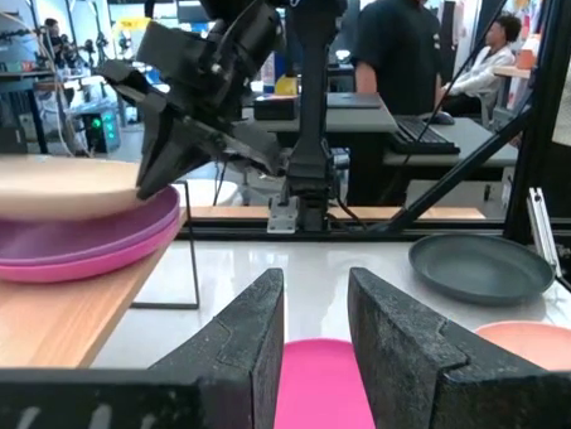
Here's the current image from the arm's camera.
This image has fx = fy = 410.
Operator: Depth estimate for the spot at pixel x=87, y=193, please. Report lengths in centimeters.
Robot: 31.9
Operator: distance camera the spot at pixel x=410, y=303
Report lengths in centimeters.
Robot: 8.2
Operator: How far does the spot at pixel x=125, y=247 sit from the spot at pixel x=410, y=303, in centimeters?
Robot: 29.8
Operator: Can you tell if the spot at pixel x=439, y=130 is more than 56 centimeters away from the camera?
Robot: yes
